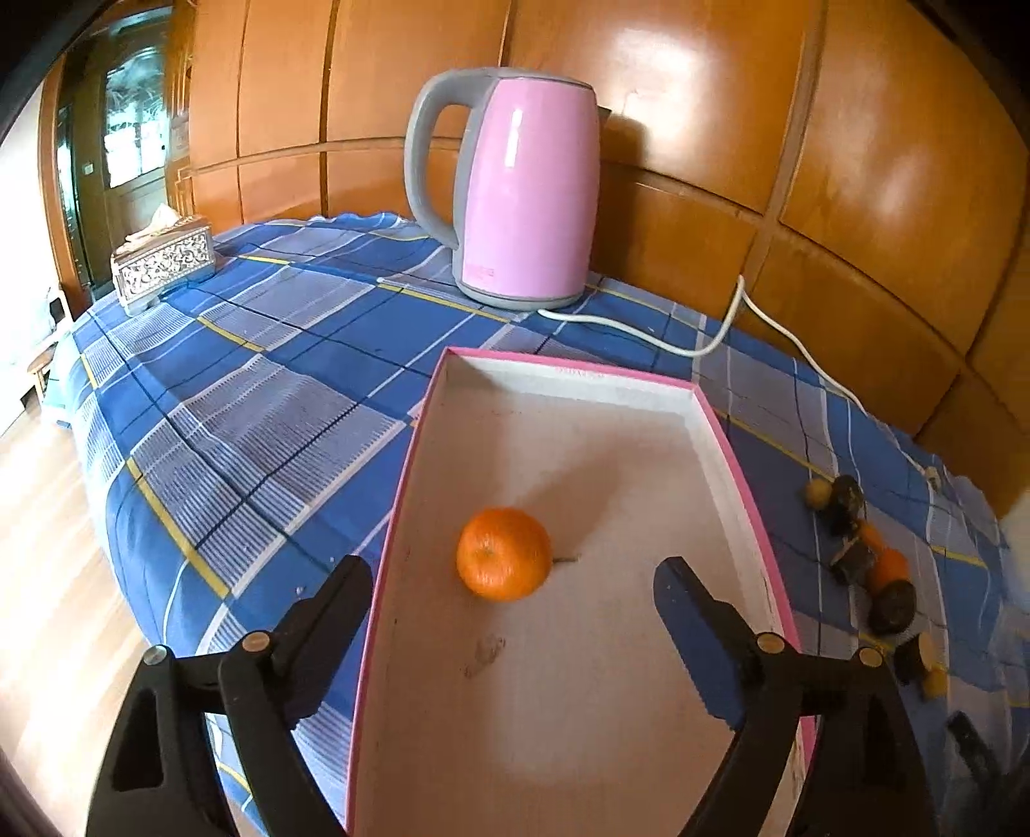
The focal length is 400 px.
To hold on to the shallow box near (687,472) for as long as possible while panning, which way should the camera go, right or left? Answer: Right.
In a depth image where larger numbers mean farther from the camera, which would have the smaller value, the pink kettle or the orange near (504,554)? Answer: The orange.
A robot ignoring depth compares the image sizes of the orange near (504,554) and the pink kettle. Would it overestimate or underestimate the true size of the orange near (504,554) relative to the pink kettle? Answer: Overestimate.
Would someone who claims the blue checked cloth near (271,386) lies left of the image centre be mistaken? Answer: No.
